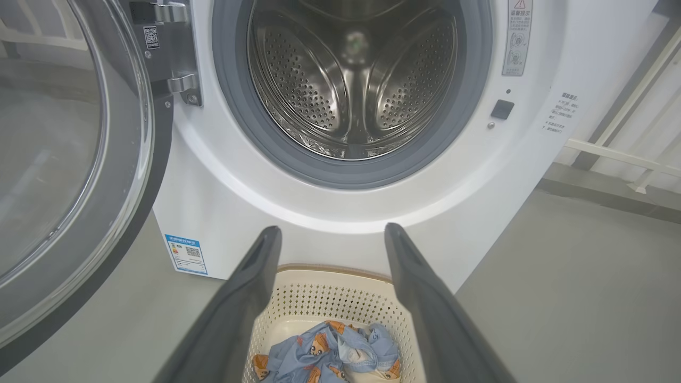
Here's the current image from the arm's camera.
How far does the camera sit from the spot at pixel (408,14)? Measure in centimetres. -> About 51 cm.
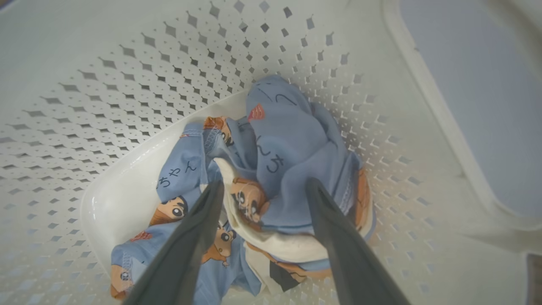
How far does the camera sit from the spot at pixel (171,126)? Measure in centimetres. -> About 19 cm.
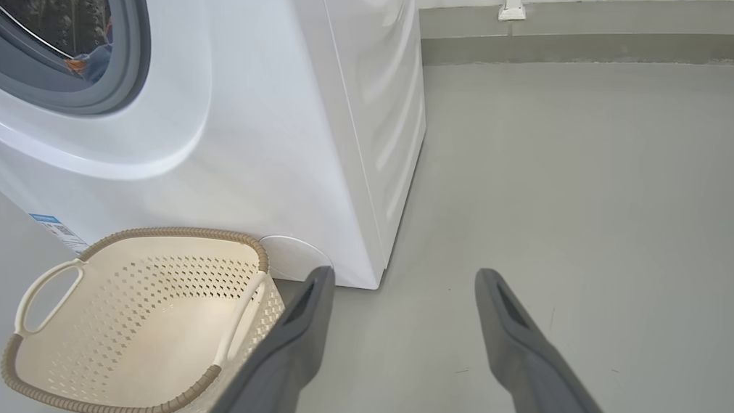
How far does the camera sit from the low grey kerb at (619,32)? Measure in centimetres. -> About 75 cm.
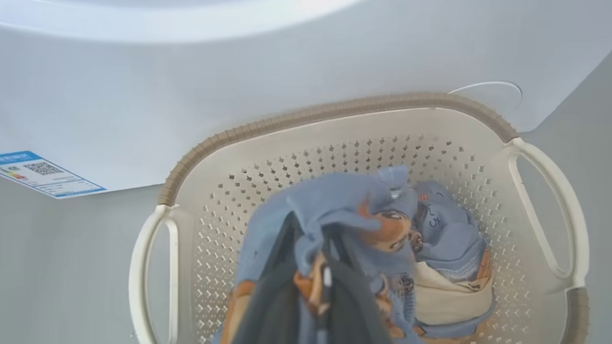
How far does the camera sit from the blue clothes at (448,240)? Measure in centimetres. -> About 24 cm.
